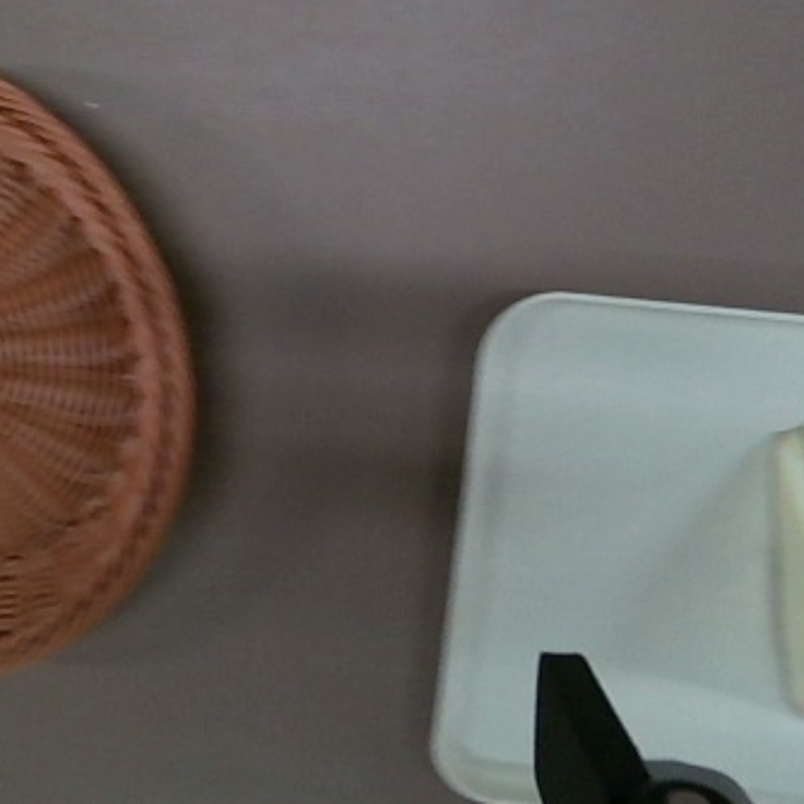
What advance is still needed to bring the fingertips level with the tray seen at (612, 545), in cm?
Estimated 27.2 cm.
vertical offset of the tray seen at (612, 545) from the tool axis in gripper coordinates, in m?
Move 0.080 m down.
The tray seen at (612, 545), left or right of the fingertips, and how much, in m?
From here, 0.145 m to the right.
